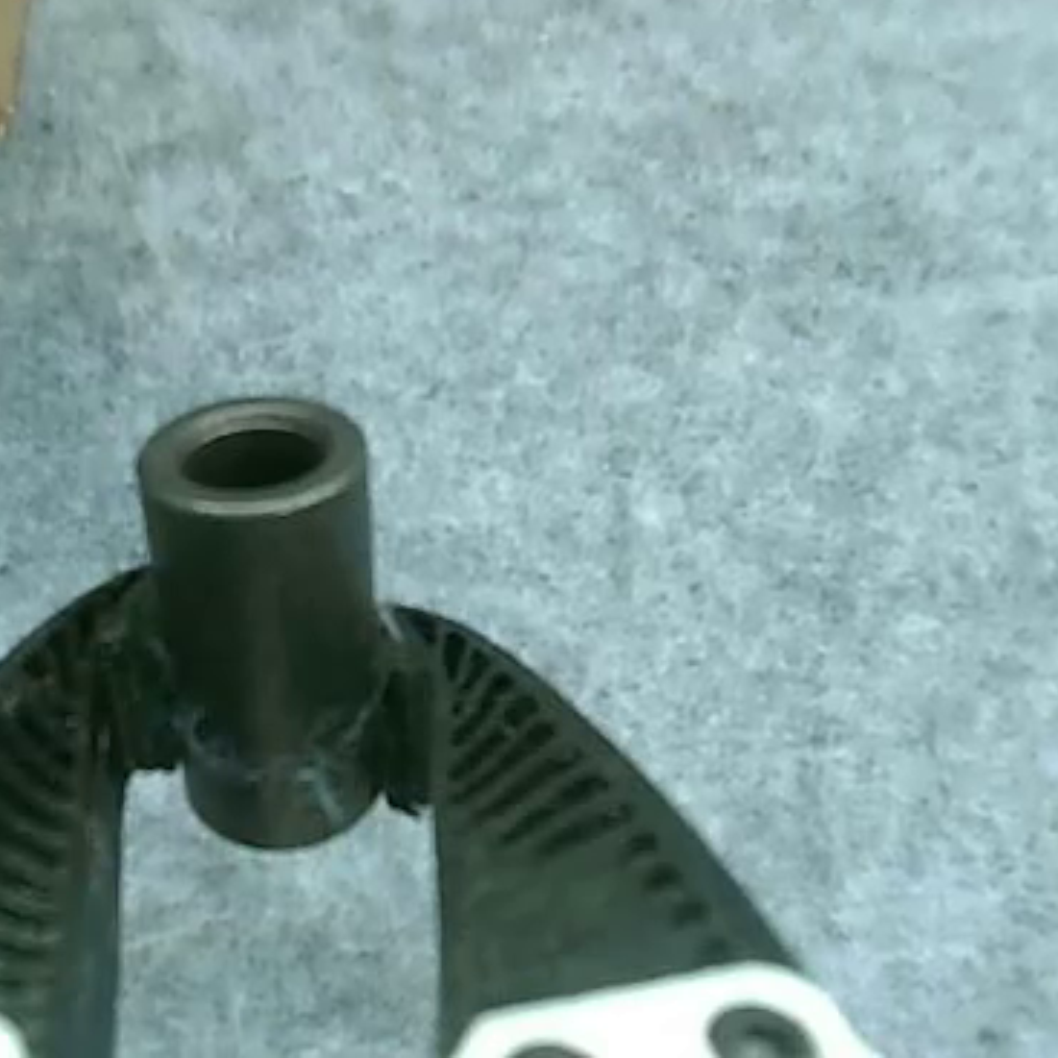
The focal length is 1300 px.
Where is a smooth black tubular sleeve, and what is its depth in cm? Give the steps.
Pixel: (289, 748)
Endpoints: (158, 635), (379, 612)
Span in the image = √((379 − 158)² + (635 − 612)²) = 222 px
Physical span ≈ 1.8 cm
Distance = focal length × physical span ÷ span in the image = 1300 × 1.8 ÷ 222 = 10.5 cm
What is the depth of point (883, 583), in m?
0.164
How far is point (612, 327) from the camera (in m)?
0.169
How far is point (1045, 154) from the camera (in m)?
0.174
